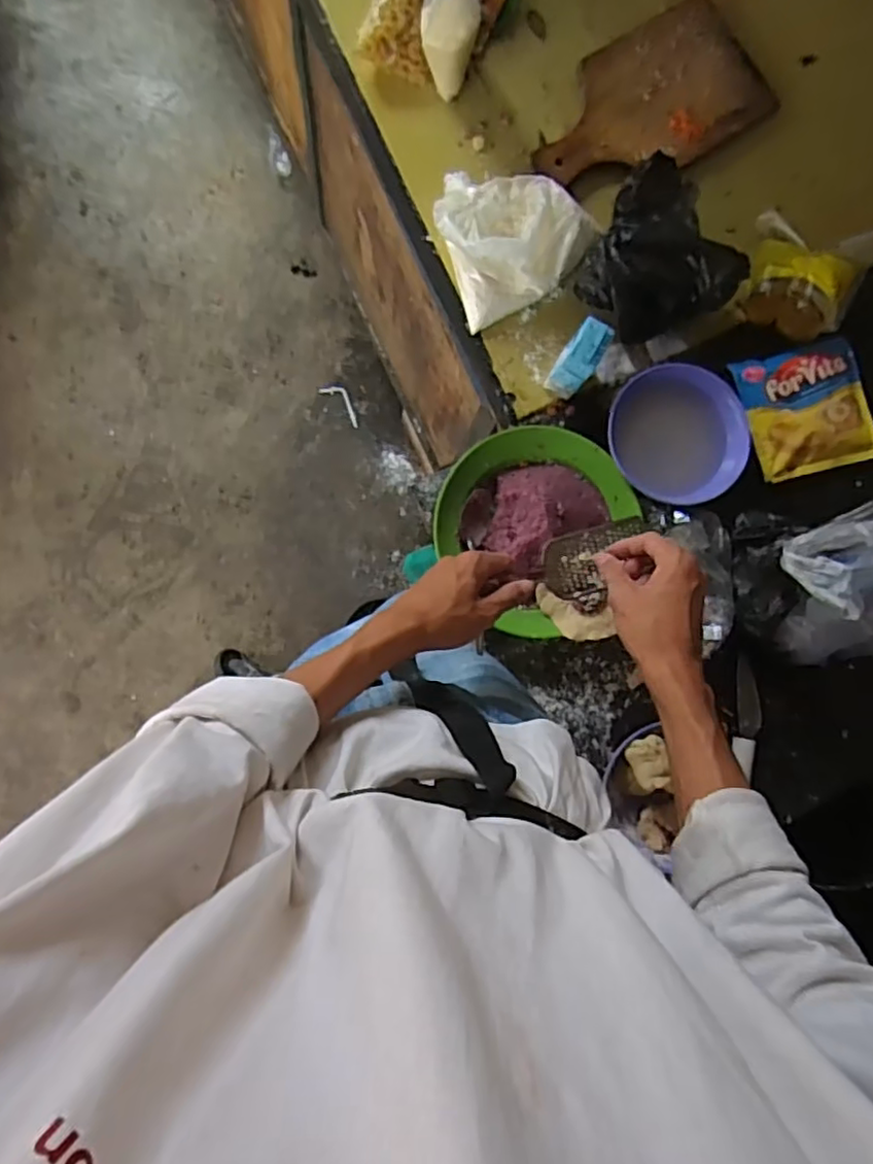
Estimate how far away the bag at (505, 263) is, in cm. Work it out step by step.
Edges: (435, 228), (597, 229)
Actual size ≈ 17.6 cm
Apparent size = √((597 − 435)² + (229 − 228)²) = 162 px
Focal length ≈ 670 px
Distance from the camera = focal length × actual size ÷ apparent size = 670 × 17.6 ÷ 162 = 72.8 cm
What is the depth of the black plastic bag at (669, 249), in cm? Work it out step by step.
Edges: (625, 180), (722, 308)
Actual size ≈ 17.5 cm
Apparent size = √((722 − 625)² + (308 − 180)²) = 161 px
Distance from the camera = focal length × actual size ÷ apparent size = 670 × 17.5 ÷ 161 = 72.8 cm
